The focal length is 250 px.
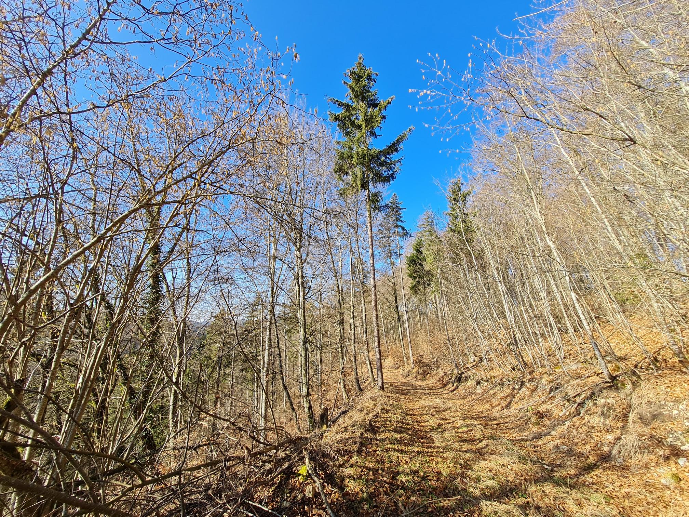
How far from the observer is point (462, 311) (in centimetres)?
1230

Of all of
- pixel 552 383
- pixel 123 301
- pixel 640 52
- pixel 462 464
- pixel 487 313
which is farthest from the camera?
pixel 487 313

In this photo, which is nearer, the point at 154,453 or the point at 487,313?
the point at 154,453

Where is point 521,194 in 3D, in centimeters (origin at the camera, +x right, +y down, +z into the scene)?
(465, -168, 670)

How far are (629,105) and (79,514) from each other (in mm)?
7142

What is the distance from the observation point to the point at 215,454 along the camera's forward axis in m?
2.87

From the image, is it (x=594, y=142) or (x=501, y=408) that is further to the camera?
(x=501, y=408)

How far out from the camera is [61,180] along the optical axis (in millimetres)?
2156

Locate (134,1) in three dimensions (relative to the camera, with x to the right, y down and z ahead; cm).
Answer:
(-169, -207, 204)

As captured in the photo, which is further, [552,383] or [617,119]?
[552,383]

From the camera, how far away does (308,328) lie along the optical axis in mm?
7762

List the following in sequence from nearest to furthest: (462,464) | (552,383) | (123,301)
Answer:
(123,301), (462,464), (552,383)

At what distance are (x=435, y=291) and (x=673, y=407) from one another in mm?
12433

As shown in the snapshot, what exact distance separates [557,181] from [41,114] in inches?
328

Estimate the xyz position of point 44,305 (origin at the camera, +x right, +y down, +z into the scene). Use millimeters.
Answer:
(-2824, 440, 2398)

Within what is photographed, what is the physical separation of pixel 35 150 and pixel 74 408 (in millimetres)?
2162

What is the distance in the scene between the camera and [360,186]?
11.0 metres

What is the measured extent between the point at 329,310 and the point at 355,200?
202 inches

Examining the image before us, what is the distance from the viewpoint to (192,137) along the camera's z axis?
317cm

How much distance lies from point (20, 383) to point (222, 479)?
2044mm

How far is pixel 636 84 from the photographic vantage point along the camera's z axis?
2.12m

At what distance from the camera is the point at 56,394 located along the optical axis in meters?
4.10

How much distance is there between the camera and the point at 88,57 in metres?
2.23
